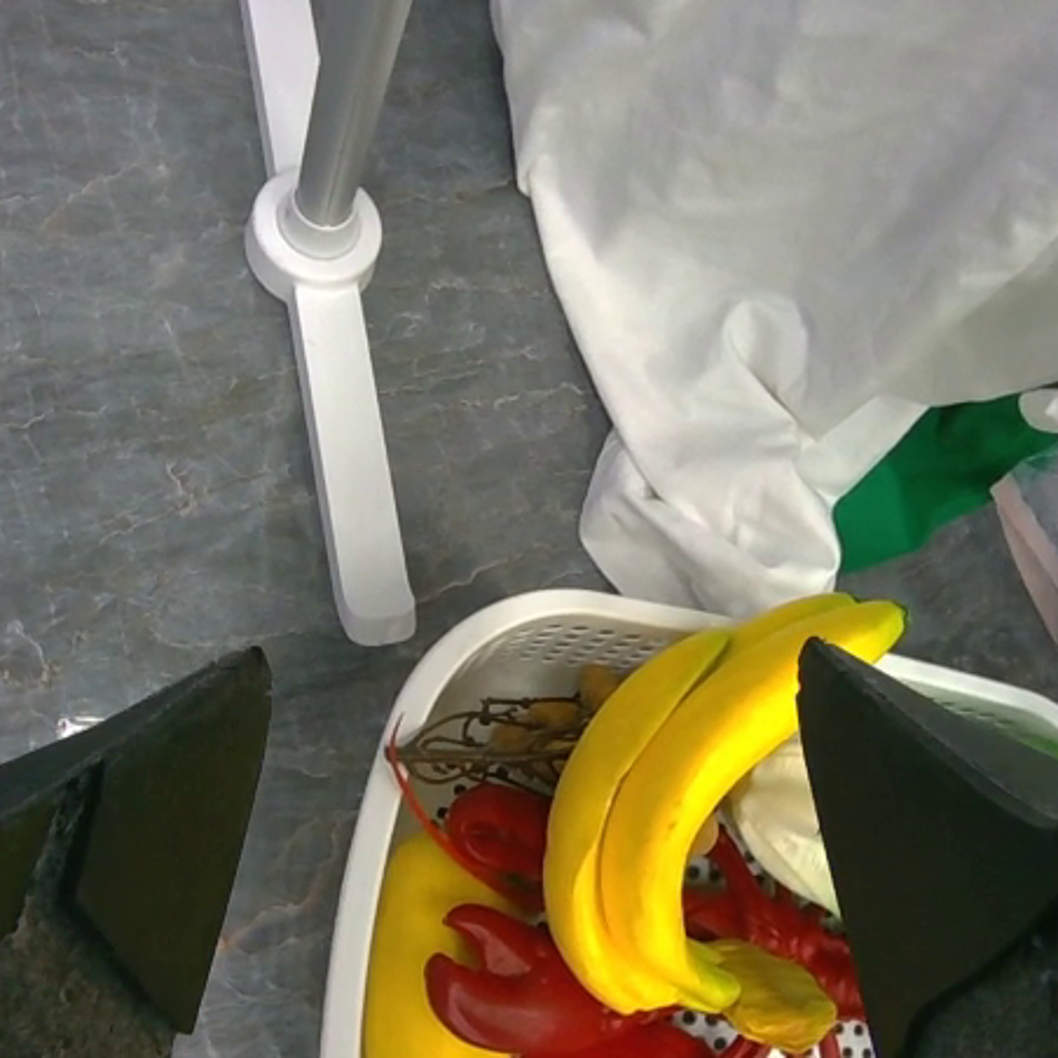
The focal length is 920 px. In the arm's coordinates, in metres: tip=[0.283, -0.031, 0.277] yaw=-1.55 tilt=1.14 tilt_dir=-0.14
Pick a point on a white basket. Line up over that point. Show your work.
White basket: at (471, 663)
Going straight down, the gripper lands at: (333, 735)
Error right in the picture ≈ 0.040 m
Error up in the picture ≈ 0.023 m
Picture right, in the arm's axes = (cos(yaw), sin(yaw)) = (cos(-1.55), sin(-1.55)) = (0.021, -1.000)
Picture up, in the arm's axes = (-sin(yaw), cos(yaw)) = (1.000, 0.021)
Move = error right × picture right + error up × picture up = 0.040 × (0.021, -1.000) + 0.023 × (1.000, 0.021) = (0.024, -0.040) m
Goal = tip + move = (0.283, -0.031) + (0.024, -0.040) = (0.307, -0.071) m
Distance to move = √(0.024² + (-0.040)²) = 0.047 m
Lined up already (within 0.02 m)? 0.047 ≥ 0.02, so no
